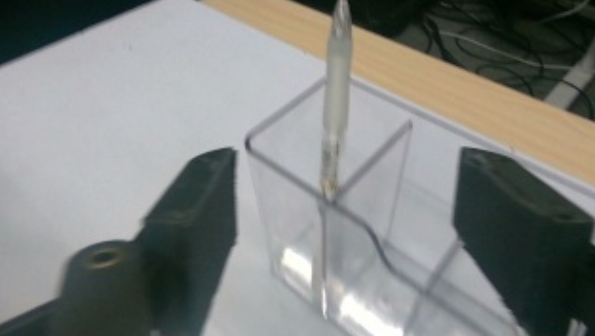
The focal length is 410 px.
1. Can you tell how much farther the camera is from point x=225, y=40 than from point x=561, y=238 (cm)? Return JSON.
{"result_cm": 34.4}
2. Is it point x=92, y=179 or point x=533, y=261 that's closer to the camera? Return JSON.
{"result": "point x=533, y=261"}
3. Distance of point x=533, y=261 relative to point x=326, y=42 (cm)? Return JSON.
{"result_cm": 40.3}
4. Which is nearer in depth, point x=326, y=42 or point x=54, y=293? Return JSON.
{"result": "point x=54, y=293"}
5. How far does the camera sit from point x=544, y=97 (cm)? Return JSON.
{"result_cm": 136.1}
